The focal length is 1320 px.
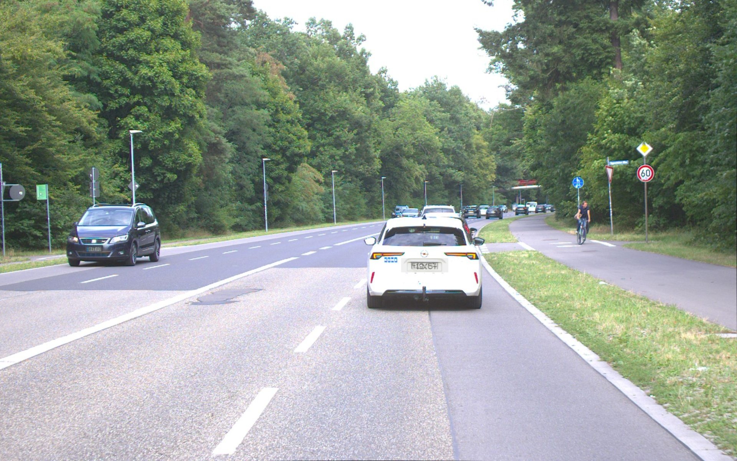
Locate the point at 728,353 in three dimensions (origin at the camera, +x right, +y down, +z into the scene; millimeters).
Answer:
(3672, 1284, 13312)

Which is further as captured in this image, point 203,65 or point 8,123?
point 203,65

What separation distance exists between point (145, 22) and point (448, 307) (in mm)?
49783

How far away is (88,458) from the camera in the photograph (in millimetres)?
8011

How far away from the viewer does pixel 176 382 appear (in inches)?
461

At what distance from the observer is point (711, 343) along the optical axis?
14.4 meters

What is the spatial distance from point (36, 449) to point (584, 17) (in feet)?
208

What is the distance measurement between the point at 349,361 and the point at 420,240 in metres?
6.12

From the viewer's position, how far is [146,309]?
20.3 metres

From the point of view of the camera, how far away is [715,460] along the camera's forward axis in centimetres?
817

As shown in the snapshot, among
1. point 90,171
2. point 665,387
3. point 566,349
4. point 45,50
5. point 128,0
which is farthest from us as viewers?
point 128,0

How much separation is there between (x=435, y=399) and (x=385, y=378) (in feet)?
4.29

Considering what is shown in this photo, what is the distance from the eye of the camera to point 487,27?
2808 inches

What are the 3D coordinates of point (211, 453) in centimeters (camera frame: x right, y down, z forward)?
(-96, 140, 815)

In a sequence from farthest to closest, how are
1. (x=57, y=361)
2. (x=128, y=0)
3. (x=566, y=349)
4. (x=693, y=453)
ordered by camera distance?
(x=128, y=0), (x=566, y=349), (x=57, y=361), (x=693, y=453)

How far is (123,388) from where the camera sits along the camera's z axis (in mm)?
11100

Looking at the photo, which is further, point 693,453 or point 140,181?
point 140,181

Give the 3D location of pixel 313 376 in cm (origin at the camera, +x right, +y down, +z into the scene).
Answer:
(-49, 137, 1205)

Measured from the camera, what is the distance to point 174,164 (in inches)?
2750

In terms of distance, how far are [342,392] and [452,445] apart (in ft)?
8.35

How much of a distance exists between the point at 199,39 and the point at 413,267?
53.7 metres

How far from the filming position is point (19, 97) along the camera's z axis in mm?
56490

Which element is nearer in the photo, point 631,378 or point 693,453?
point 693,453
